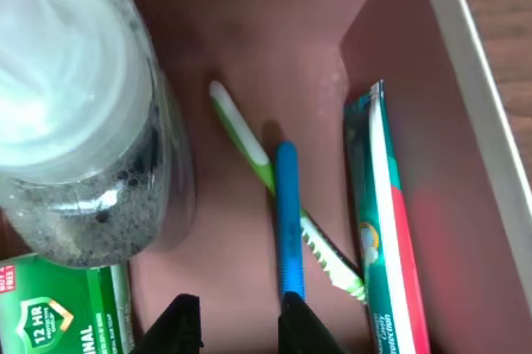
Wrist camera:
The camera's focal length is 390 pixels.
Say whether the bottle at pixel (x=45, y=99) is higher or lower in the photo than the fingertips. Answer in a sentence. In the photo, the bottle at pixel (x=45, y=99) appears higher than the fingertips.
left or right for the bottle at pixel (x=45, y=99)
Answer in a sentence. The side of the gripper that the bottle at pixel (x=45, y=99) is on is the left.
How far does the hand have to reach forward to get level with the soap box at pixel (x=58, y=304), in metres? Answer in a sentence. In the gripper's forward direction, the gap from the tips to the soap box at pixel (x=58, y=304) measures 0.045 metres.
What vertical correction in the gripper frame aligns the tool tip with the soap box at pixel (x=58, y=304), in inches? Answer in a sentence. For the arm to point straight at the soap box at pixel (x=58, y=304), its up/down shift in the tool frame is 1.7 inches down.
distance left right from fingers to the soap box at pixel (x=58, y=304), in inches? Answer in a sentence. In the left-right direction, the soap box at pixel (x=58, y=304) is displaced from the claw by 2.7 inches to the left.
